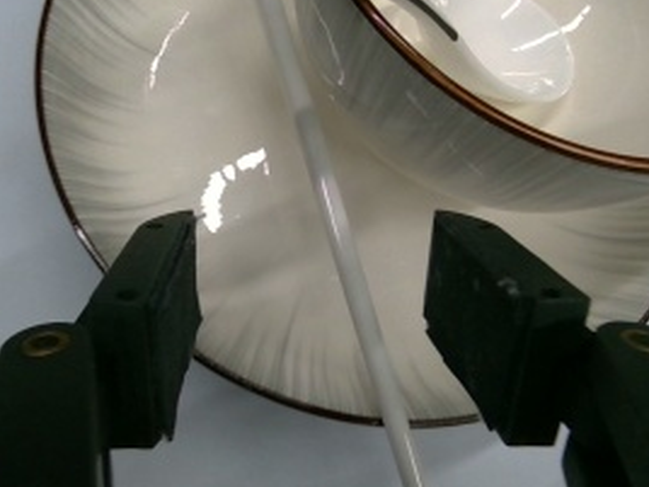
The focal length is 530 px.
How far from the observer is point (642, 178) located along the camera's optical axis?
99 millimetres

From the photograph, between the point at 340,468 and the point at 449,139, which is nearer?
the point at 449,139

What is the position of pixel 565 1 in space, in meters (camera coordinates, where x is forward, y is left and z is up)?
(0.155, -0.068, 0.068)

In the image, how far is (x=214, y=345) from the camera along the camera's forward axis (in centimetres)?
11.7

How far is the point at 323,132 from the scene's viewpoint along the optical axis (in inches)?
6.18

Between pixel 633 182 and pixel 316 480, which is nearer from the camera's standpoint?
pixel 633 182

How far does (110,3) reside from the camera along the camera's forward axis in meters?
0.141

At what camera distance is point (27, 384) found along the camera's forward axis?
0.060 metres

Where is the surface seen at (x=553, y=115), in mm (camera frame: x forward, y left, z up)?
(156, -65, 37)

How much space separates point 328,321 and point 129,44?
9.6cm

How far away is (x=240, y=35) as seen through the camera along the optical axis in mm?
161

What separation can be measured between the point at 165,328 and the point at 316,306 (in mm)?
68

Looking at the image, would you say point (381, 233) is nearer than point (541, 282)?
No

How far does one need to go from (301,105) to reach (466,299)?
0.288ft

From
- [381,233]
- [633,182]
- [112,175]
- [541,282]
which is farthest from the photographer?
[381,233]

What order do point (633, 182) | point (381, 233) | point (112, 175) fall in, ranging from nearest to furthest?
1. point (633, 182)
2. point (112, 175)
3. point (381, 233)

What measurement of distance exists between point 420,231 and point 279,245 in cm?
4.3

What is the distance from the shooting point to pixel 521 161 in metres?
0.099

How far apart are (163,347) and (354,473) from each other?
85mm

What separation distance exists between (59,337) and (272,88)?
0.364 ft

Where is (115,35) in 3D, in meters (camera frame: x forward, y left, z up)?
(0.142, 0.058, 0.058)

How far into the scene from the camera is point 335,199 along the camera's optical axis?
0.150 meters

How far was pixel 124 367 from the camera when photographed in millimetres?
72
